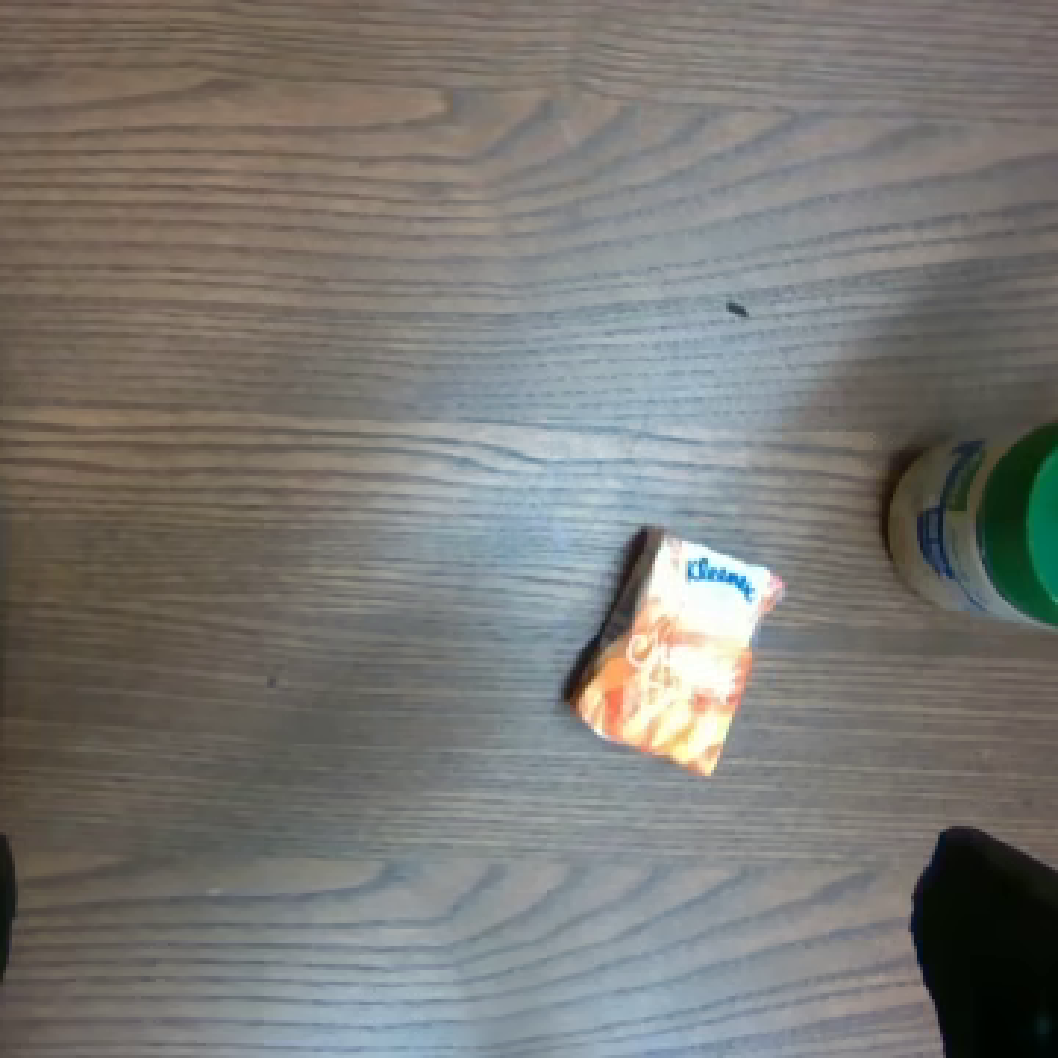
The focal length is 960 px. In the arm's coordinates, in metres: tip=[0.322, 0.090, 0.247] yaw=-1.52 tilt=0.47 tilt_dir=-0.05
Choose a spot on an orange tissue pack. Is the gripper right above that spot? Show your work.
Orange tissue pack: pixel (671, 656)
Where the gripper would land: (417, 633)
Error right in the picture ≈ 0.086 m
Error up in the picture ≈ -0.004 m
Picture right, in the arm's axes = (cos(yaw), sin(yaw)) = (cos(-1.52), sin(-1.52)) = (0.051, -0.999)
Picture up, in the arm's axes = (-sin(yaw), cos(yaw)) = (0.999, 0.051)
Move = error right · picture right + error up · picture up = 0.086 · (0.051, -0.999) + (-0.004) · (0.999, 0.051) = (0.000, -0.086) m
Goal = tip + move = (0.322, 0.090) + (0.000, -0.086) = (0.322, 0.004) m
Distance to move = √(0.000² + (-0.086)²) = 0.086 m
Lined up (within 0.02 m)? 0.086 ≥ 0.02, so no
